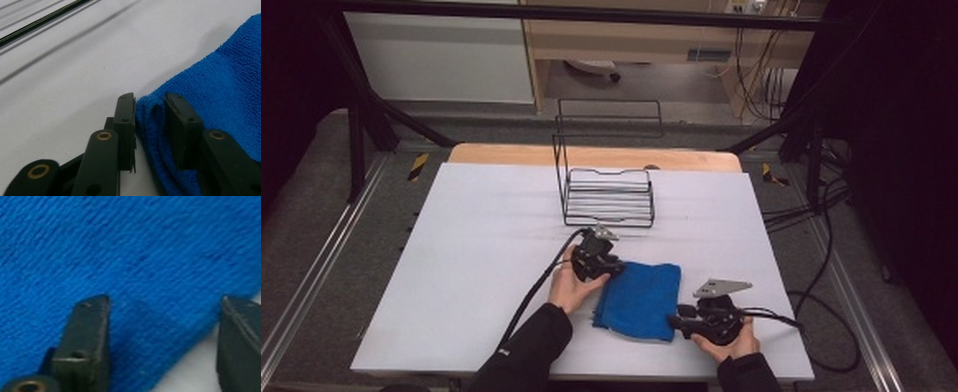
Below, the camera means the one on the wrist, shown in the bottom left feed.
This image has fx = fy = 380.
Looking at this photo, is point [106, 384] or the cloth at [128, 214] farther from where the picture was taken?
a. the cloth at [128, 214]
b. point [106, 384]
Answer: a
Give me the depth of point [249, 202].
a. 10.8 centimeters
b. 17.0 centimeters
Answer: a
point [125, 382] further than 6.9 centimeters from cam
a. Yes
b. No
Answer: a
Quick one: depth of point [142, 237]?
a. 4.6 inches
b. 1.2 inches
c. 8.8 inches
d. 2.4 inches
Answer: a
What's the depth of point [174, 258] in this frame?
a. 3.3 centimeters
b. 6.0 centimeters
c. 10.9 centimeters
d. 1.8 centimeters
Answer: c
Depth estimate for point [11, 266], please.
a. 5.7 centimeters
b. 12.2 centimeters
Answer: b
